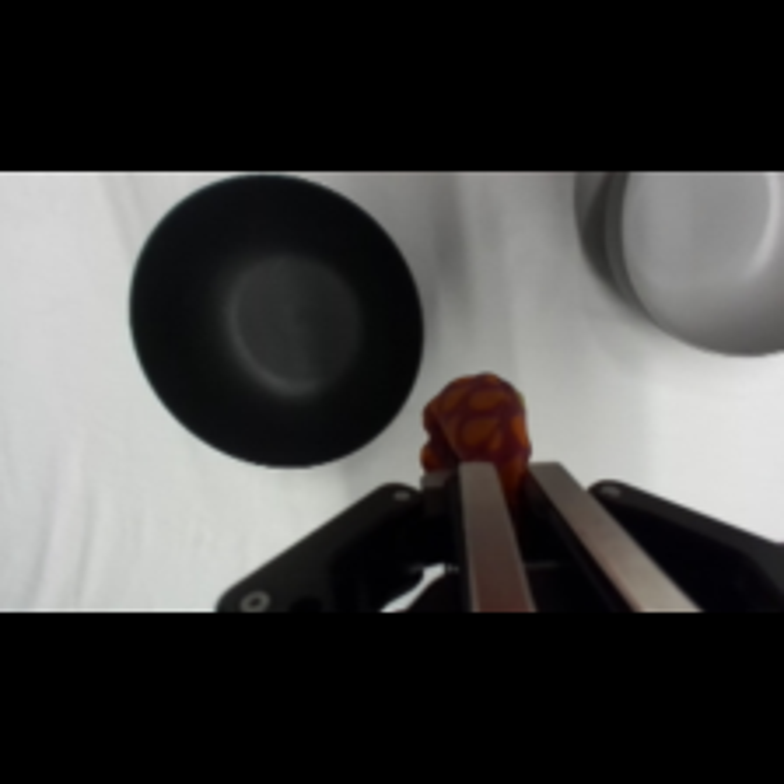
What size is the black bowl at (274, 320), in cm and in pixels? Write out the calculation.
Physical size ~ 17.6 cm
Opposite edges: (170, 214), (383, 427)
Apparent size = sqrt((383 - 170)**2 + (427 - 214)**2) = 301 px
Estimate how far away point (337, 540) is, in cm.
9.4
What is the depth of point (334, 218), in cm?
26.0
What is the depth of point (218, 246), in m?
0.28
